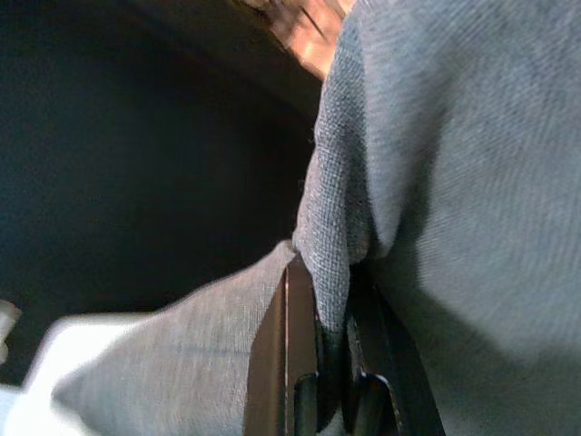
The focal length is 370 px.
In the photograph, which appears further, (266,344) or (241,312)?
(241,312)

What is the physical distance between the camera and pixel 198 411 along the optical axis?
0.391ft

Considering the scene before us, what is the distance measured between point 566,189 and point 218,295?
10.2 cm

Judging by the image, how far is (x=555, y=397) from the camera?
0.086 metres

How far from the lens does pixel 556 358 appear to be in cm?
8.0

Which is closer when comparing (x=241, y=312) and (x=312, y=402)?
(x=312, y=402)

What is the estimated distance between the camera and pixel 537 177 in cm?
6.6

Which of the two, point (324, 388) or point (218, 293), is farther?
point (218, 293)

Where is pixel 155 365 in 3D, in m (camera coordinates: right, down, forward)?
(-0.049, 0.055, 0.134)

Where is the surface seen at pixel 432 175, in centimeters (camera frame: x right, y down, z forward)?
(2.8, -0.8, 7.4)

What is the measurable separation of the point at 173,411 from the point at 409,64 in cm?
13.0

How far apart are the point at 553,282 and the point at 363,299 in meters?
0.038

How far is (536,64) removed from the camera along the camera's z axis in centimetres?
5.9

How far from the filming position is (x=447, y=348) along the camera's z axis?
0.091 metres

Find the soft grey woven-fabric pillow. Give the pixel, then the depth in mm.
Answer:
[454,182], 71 mm

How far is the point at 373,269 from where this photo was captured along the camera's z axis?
0.092 metres

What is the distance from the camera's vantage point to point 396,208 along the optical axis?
0.259ft
